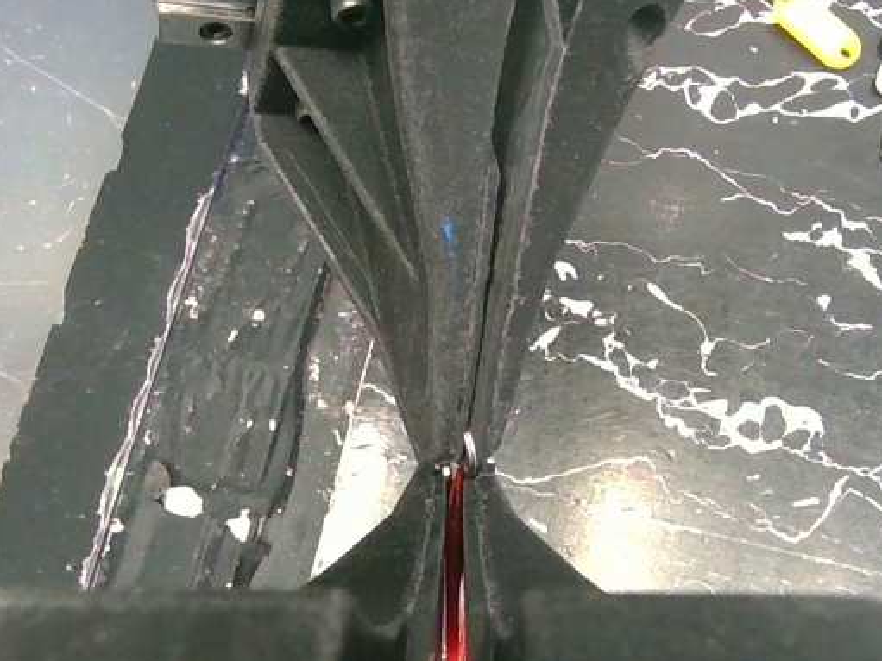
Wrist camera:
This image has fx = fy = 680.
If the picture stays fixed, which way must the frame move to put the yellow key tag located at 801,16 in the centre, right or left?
right
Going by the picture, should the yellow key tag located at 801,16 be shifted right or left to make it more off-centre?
right
